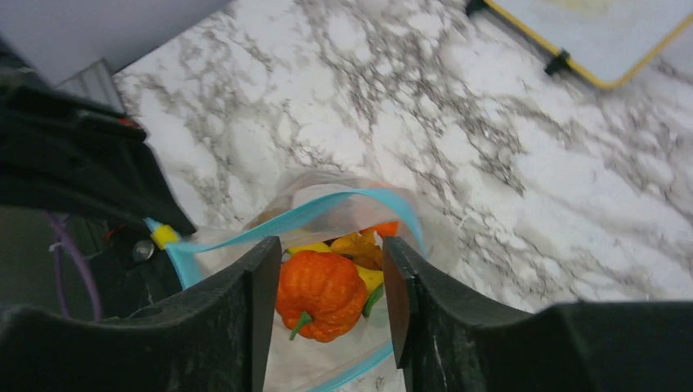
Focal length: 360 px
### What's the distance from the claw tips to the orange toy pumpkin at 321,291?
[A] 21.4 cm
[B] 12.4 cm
[B]

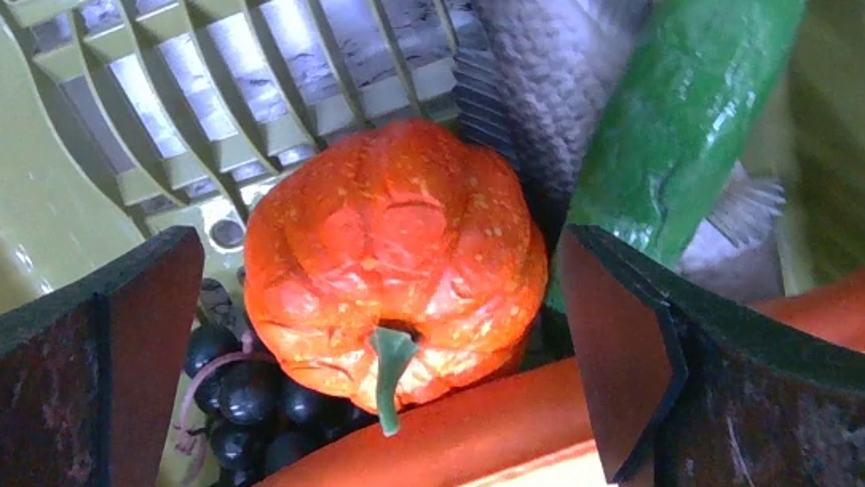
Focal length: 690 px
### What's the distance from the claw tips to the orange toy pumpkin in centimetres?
1.2 cm.

